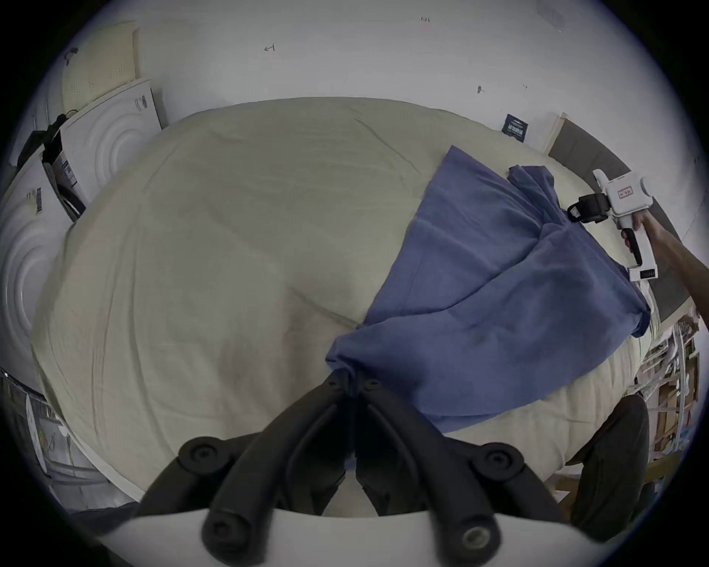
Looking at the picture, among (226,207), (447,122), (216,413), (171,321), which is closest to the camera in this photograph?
(216,413)

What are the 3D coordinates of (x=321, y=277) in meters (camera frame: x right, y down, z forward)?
(-0.025, -0.006, 0.151)

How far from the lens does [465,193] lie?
9.14 inches

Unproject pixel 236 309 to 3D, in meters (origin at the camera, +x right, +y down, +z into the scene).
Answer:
(-0.085, 0.018, 0.134)

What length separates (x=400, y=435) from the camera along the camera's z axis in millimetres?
58

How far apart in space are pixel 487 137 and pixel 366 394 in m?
0.822

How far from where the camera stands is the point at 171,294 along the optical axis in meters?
0.132

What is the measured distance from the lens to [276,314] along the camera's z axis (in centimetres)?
13.5

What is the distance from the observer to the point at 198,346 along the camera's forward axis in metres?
0.117

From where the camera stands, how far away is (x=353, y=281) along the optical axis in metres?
0.152

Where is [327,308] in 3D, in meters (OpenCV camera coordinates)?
(-0.018, 0.016, 0.140)

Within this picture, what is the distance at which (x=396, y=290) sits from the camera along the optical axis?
6.03 inches

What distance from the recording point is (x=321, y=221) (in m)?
0.181

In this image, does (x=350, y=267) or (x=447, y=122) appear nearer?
(x=350, y=267)

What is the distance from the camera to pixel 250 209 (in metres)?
0.186

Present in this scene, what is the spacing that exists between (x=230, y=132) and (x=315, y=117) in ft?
0.641

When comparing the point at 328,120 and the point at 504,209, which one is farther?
the point at 328,120

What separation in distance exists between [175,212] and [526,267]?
40.0 cm

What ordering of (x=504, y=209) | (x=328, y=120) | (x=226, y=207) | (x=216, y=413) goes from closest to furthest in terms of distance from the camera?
1. (x=216, y=413)
2. (x=226, y=207)
3. (x=504, y=209)
4. (x=328, y=120)

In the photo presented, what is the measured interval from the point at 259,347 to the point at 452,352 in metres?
0.134

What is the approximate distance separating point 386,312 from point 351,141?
0.948 ft

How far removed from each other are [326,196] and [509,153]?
0.627 meters

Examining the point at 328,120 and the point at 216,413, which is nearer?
the point at 216,413
